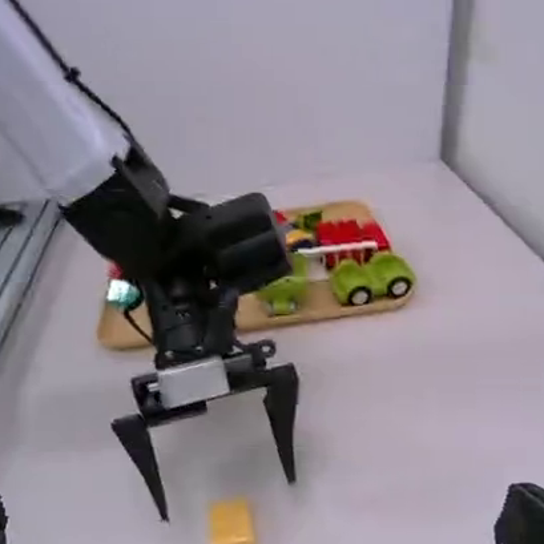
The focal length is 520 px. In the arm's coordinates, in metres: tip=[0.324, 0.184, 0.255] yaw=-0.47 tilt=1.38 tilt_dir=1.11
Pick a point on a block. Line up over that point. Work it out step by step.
Block: pixel (232, 528)
Going straight down, the gripper lands: below the image
Error right in the image ≈ -0.045 m
Error up in the image ≈ 0.169 m
Image right, in the arm's axes = (cos(yaw), sin(yaw)) = (cos(-0.47), sin(-0.47)) = (0.892, -0.453)
Image up, in the arm's axes = (-sin(yaw), cos(yaw)) = (0.453, 0.892)
Move = error right × image right + error up × image up = -0.045 × (0.892, -0.453) + 0.169 × (0.453, 0.892) = (0.036, 0.171) m
New position = tip + move = (0.324, 0.184) + (0.036, 0.171) = (0.360, 0.355) m
Distance to move = √(0.036² + 0.171²) = 0.175 m
Lined up before the move (within 0.02 m)? 0.175 ≥ 0.02, so no
